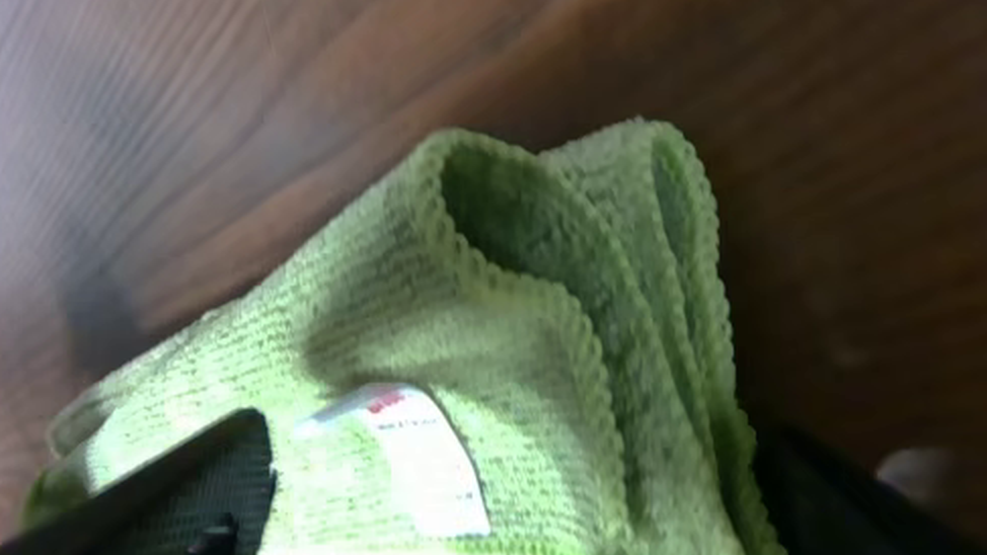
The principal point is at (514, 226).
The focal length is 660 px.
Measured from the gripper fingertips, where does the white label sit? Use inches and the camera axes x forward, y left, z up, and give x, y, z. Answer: (0.7, 0.5, -0.3)
